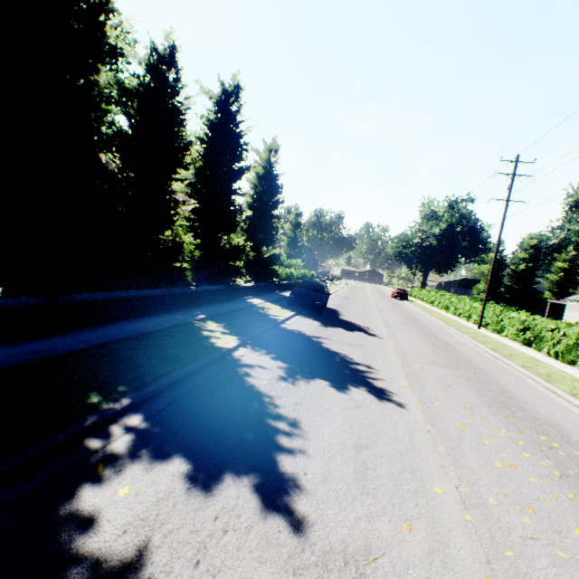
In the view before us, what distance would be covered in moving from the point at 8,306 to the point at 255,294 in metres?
13.3

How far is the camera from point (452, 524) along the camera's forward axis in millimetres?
3023

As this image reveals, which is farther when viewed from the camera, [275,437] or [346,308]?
[346,308]

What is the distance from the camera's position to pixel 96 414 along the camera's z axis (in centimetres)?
369

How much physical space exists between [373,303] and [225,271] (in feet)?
56.7

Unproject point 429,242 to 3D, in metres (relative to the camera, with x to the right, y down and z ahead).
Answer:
(33.28, -11.31, 68.94)

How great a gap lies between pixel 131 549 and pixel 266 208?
19.0 metres

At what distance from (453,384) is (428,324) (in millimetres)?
12705

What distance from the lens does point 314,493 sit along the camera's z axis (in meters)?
3.13

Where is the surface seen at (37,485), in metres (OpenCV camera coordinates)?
(-2.34, 1.82, 2.69)

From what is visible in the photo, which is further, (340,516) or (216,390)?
(216,390)

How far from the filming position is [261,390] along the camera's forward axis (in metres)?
5.41

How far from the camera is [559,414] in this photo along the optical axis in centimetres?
674

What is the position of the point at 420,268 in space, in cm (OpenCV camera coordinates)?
(3113, -506, 6894)

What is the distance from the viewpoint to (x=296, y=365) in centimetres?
702

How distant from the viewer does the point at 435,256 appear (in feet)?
215

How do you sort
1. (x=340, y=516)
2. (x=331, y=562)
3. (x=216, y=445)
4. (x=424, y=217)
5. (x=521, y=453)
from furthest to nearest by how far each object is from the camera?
(x=424, y=217), (x=521, y=453), (x=216, y=445), (x=340, y=516), (x=331, y=562)

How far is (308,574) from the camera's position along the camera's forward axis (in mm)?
2299

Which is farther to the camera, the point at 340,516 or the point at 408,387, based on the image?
the point at 408,387

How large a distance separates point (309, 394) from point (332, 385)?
31.8 inches

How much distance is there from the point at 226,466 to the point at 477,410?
5521 mm

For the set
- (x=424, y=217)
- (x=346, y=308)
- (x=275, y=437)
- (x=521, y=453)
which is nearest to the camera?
(x=275, y=437)

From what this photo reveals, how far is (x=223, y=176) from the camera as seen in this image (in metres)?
13.5
